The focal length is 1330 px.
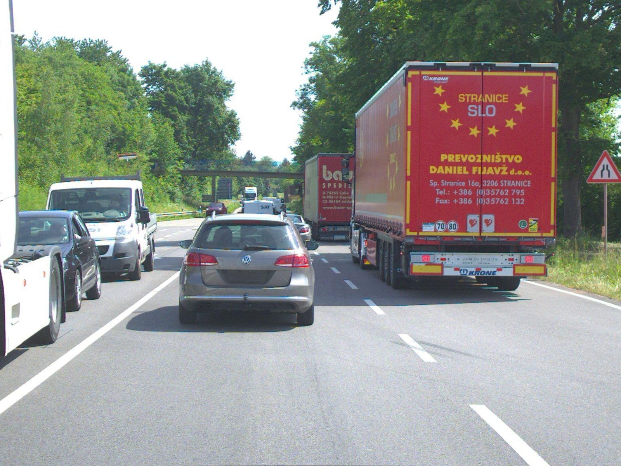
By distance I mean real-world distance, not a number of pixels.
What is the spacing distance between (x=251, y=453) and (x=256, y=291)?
7.81m

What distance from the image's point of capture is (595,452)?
28.3ft

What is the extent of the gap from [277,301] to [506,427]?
22.3ft

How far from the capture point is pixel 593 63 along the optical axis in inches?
1523

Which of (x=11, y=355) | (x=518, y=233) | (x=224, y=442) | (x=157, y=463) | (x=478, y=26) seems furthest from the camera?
(x=478, y=26)

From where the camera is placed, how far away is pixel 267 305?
1601cm

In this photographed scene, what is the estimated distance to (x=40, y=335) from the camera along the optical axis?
501 inches

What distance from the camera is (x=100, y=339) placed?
15.3 meters

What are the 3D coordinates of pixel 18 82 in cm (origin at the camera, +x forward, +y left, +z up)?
(1202, 265, 136)

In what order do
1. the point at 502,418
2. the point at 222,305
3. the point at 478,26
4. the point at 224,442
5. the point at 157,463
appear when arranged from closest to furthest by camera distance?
the point at 157,463
the point at 224,442
the point at 502,418
the point at 222,305
the point at 478,26

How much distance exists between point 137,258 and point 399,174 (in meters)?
5.77

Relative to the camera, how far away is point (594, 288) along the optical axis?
2582 centimetres

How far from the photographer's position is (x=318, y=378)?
1223 centimetres

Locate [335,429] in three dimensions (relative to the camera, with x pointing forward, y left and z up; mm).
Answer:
(9313, -178, -1367)

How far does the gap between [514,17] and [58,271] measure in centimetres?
2457

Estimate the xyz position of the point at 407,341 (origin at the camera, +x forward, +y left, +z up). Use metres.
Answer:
(15.63, -1.14, -1.27)

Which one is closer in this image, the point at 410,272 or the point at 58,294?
the point at 58,294

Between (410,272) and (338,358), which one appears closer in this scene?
(338,358)

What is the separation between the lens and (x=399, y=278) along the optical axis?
2663cm

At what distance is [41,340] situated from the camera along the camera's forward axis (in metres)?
14.4

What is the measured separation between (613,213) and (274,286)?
44.5m

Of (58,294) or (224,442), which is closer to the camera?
(224,442)

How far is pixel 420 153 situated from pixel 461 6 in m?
19.9
